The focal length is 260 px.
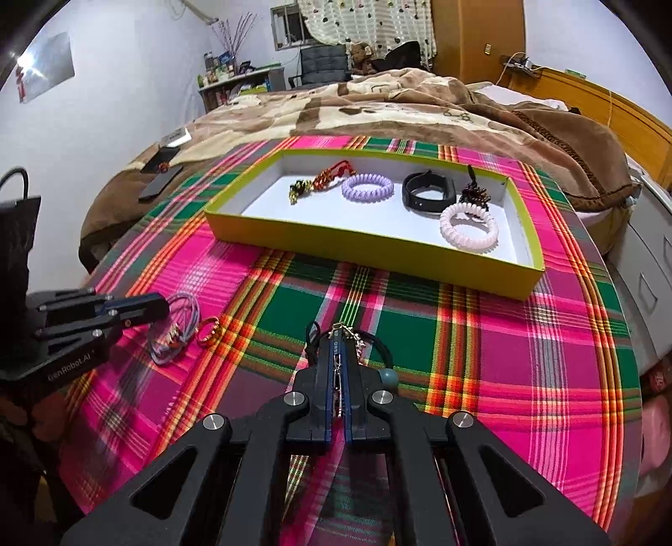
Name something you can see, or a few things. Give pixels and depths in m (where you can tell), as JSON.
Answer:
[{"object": "yellow tray", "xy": [378, 248], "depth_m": 0.172}, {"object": "beaded chain bracelet", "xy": [337, 370]}]

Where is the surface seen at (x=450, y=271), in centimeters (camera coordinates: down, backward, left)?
(-0.7, -16.3, -7.9)

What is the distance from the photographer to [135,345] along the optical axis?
159 mm

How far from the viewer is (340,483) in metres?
0.098

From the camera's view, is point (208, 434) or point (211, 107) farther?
point (211, 107)

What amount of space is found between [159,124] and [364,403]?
2.240 metres

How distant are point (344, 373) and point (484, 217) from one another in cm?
19.6

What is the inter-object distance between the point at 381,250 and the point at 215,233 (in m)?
0.156

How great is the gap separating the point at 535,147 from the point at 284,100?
1.140 metres

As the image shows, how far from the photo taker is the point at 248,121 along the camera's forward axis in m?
0.746

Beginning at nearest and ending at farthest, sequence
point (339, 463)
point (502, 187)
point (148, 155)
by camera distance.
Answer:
point (339, 463), point (502, 187), point (148, 155)

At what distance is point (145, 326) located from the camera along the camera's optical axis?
172 mm

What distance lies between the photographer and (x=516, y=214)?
0.638ft

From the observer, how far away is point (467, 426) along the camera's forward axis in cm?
6.0

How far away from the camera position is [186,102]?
5.155 ft

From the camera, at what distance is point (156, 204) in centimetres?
47.9

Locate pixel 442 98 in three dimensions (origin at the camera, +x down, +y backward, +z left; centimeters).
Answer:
(-83.0, -87.9, -48.8)

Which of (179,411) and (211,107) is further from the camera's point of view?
(211,107)
